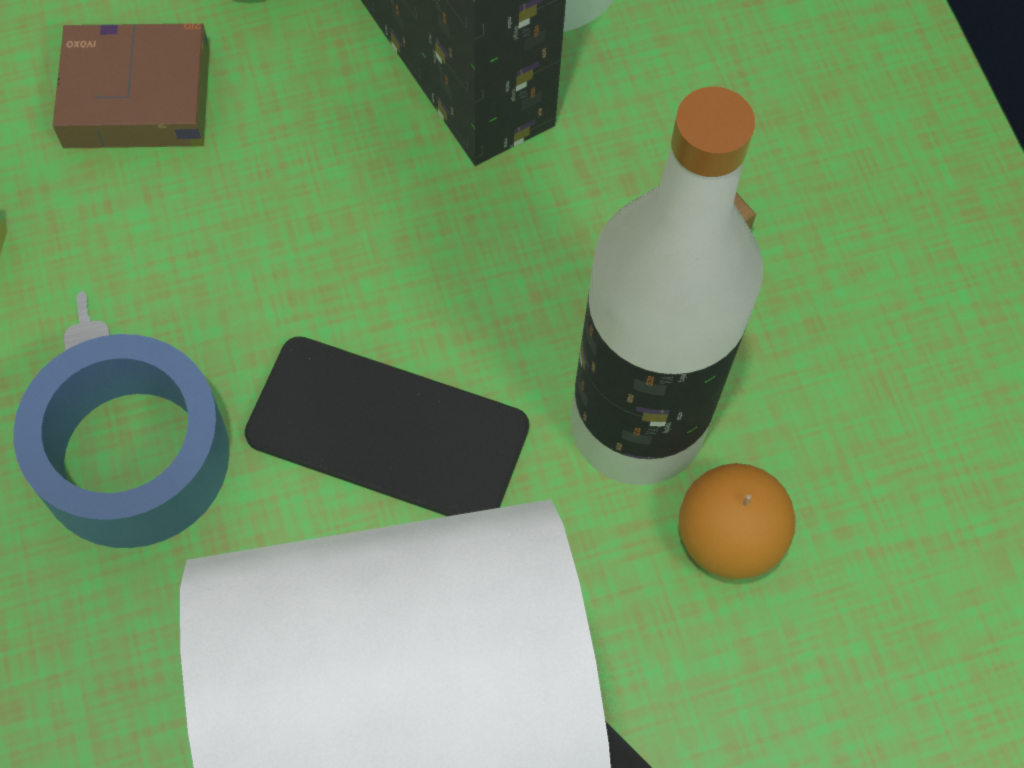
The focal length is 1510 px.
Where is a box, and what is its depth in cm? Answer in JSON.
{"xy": [132, 85], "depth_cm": 90.0}
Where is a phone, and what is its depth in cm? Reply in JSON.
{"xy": [387, 429], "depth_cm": 83.3}
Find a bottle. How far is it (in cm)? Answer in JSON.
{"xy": [669, 302], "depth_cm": 64.8}
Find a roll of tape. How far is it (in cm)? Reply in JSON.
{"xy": [95, 386], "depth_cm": 82.4}
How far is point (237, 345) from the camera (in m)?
0.861
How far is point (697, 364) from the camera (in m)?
0.689
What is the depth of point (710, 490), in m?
0.777
